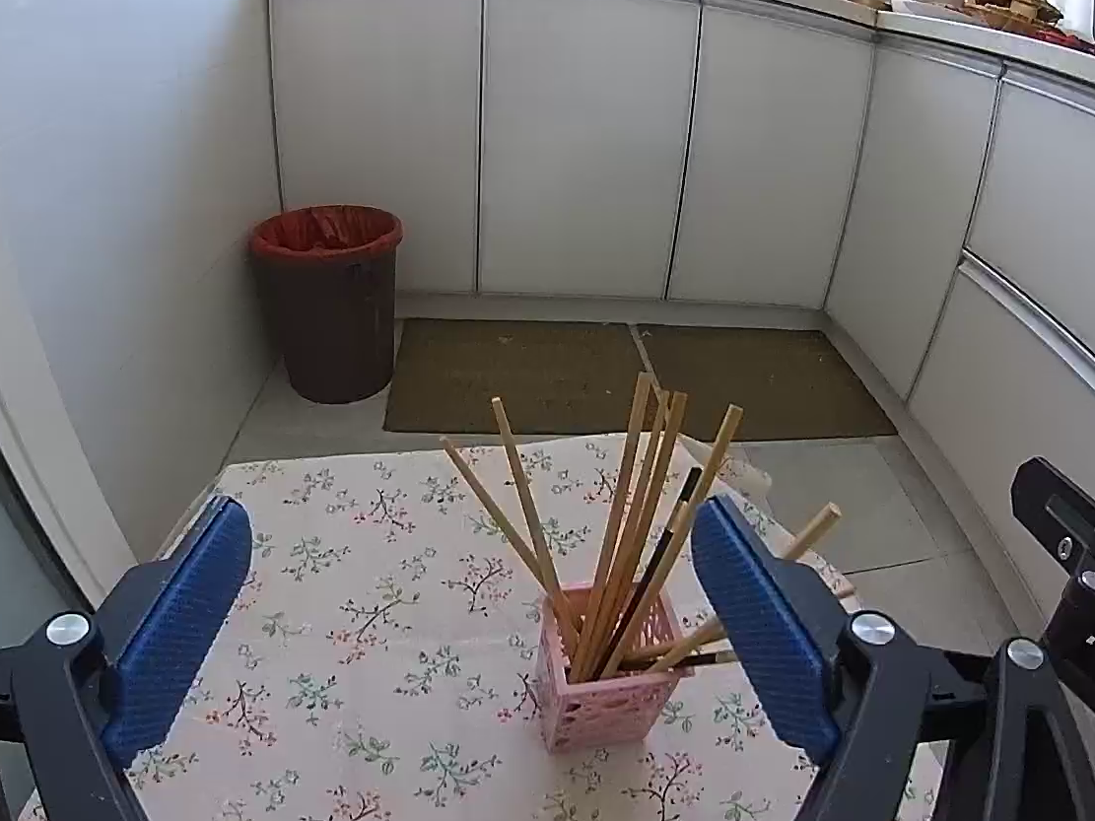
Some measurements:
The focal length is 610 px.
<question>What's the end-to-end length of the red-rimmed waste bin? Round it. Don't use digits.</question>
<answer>Thirty-seven centimetres</answer>
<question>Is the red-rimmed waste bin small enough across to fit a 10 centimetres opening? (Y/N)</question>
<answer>N</answer>
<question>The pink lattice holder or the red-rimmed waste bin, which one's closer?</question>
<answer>The pink lattice holder</answer>
